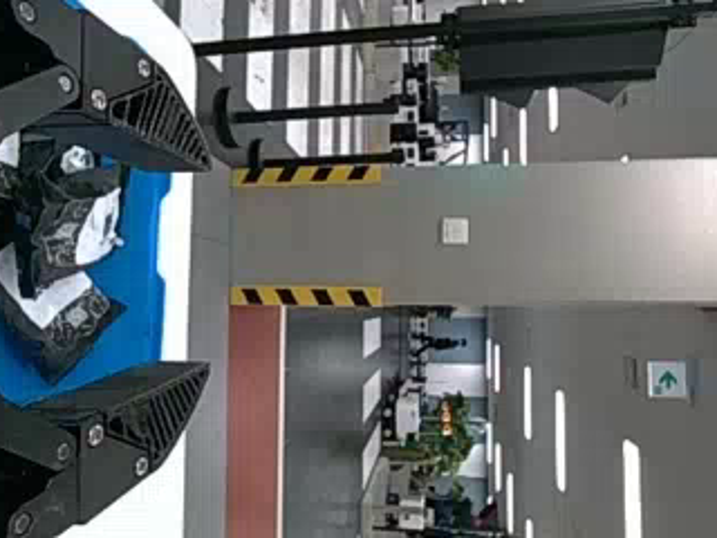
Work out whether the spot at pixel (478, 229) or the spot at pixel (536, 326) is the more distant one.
spot at pixel (536, 326)
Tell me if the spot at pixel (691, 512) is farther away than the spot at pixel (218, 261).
Yes
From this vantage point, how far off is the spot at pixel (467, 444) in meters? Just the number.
9.27
